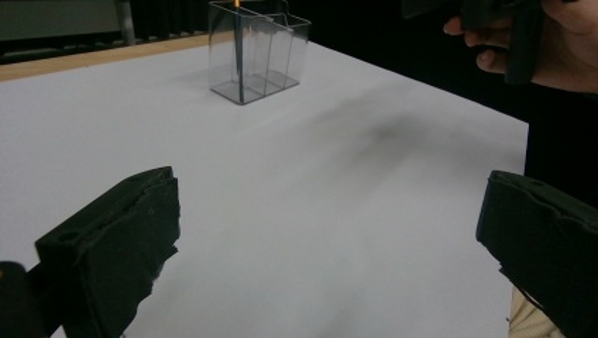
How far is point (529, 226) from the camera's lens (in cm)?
7.1

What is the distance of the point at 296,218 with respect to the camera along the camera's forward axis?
0.24 metres

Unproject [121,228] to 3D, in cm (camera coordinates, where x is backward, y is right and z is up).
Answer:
(-6.5, -3.8, -1.3)

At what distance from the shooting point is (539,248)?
6.8 cm

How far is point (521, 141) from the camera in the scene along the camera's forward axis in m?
0.44

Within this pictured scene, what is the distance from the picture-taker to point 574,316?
60 millimetres

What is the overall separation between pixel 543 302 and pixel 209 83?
38.4 cm

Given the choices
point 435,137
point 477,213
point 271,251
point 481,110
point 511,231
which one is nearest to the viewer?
point 511,231

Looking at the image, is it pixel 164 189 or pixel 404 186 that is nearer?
pixel 164 189

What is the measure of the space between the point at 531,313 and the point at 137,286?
25.1cm

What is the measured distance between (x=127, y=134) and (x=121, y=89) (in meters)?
0.10

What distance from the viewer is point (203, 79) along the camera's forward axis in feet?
1.36

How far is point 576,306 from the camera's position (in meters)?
0.06

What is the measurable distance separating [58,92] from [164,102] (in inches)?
4.21

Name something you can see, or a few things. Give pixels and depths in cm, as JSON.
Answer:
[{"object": "box", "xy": [257, 52], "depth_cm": 35.0}]

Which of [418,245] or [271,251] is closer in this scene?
[271,251]

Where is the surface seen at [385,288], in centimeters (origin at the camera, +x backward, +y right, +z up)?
(-20.6, 5.8, -8.0)

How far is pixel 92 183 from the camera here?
0.765 feet
